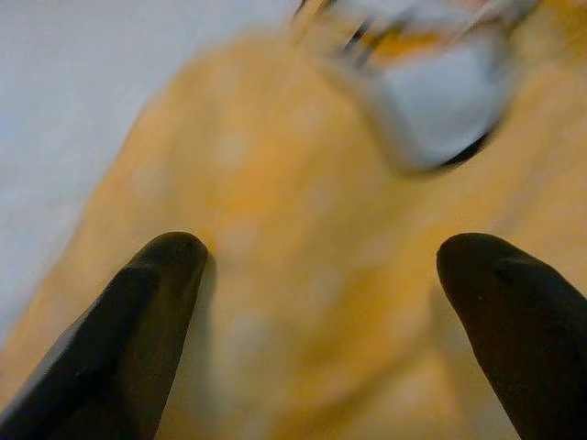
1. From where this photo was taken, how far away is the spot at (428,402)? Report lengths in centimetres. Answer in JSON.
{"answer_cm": 9.7}
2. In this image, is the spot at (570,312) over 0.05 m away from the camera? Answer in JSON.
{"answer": true}
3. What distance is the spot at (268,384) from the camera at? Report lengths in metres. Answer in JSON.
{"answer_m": 0.099}
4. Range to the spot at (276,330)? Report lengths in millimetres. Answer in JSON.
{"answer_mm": 99}
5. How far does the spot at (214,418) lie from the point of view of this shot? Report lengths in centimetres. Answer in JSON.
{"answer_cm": 9.2}
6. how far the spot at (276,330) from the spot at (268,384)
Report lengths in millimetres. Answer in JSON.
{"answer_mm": 14}
